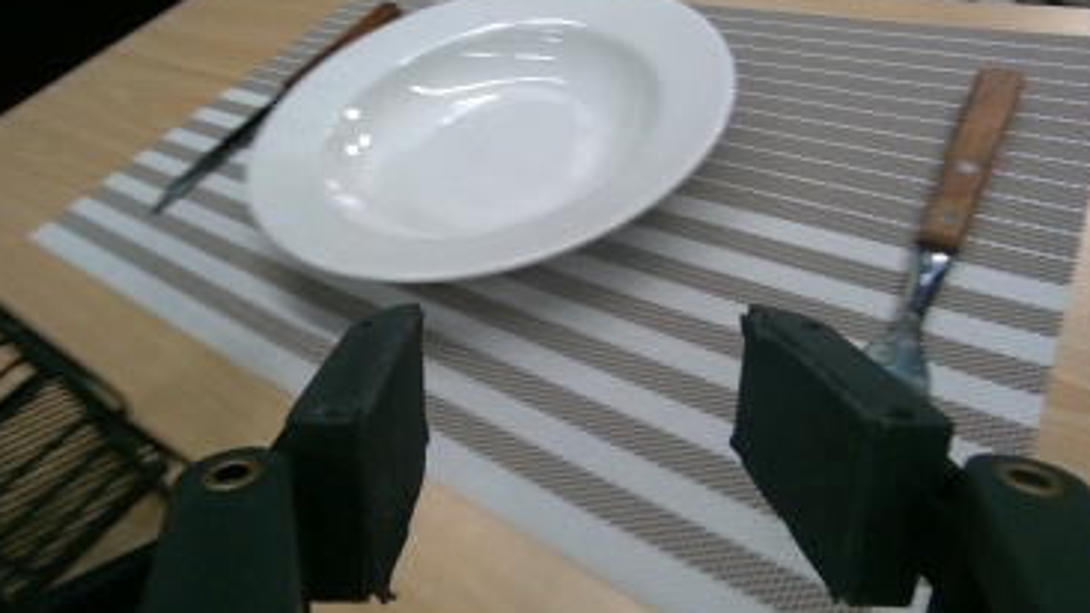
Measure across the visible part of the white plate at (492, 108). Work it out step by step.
Real size: about 20.4 cm
Edges: (251, 211), (731, 51)
Size in the image = sqrt((731 - 251)^2 + (211 - 51)^2) = 506 px
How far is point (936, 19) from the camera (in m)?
0.302
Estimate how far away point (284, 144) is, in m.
0.295
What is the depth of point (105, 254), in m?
0.326
